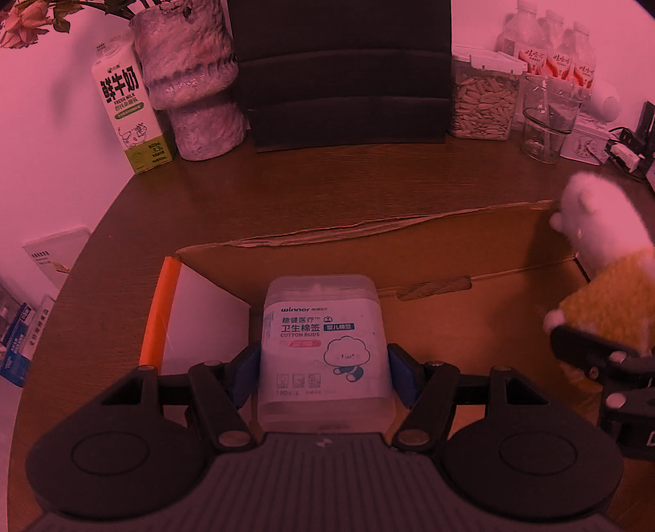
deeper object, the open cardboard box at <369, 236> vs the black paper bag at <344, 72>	The black paper bag
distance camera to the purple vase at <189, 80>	290 mm
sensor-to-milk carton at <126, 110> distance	327 mm
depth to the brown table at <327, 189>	310 mm
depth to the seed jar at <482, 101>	313 mm
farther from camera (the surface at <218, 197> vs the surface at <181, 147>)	The surface at <181, 147>
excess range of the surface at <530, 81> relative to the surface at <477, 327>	102 mm
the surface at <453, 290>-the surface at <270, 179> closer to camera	The surface at <453, 290>
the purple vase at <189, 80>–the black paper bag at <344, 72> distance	188 mm
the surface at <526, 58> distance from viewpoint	284 mm
